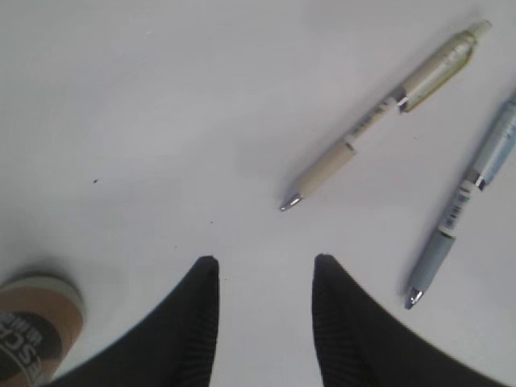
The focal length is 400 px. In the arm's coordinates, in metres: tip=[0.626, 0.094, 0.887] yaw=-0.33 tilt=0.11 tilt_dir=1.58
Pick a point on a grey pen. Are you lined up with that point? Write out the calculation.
Grey pen: at (501, 140)
Where the gripper would land: (270, 181)
Offset right in the picture ≈ 0.128 m
Offset up in the picture ≈ 0.026 m
Picture right, in the arm's axes = (cos(yaw), sin(yaw)) = (cos(-0.33), sin(-0.33)) = (0.946, -0.324)
Picture up, in the arm's axes = (-sin(yaw), cos(yaw)) = (0.324, 0.946)
Move = offset right × picture right + offset up × picture up = 0.128 × (0.946, -0.324) + 0.026 × (0.324, 0.946) = (0.130, -0.017) m
Goal = tip + move = (0.626, 0.094) + (0.130, -0.017) = (0.756, 0.077) m
Distance to move = √(0.130² + (-0.017)²) = 0.131 m
Lined up (within 0.02 m)? 0.131 ≥ 0.02, so no
